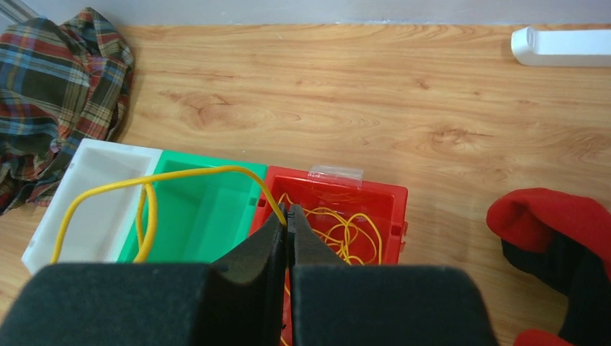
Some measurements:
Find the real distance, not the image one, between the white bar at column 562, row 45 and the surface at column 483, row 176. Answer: 15.3 centimetres
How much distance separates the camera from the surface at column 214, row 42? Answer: 47.1 centimetres
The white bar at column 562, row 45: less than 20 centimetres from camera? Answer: nope
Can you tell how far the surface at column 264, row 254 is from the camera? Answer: 8.4 centimetres
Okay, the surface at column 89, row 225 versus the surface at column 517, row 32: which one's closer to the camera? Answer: the surface at column 517, row 32
